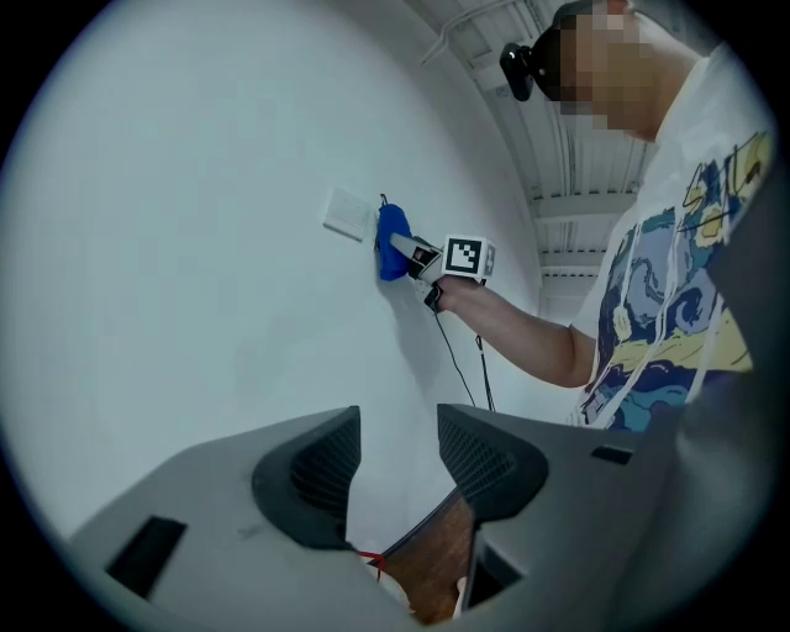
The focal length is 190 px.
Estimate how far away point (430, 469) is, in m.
0.593
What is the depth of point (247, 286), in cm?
22.5
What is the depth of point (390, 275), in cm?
38.5
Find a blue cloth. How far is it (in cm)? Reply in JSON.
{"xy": [393, 222], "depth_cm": 35.7}
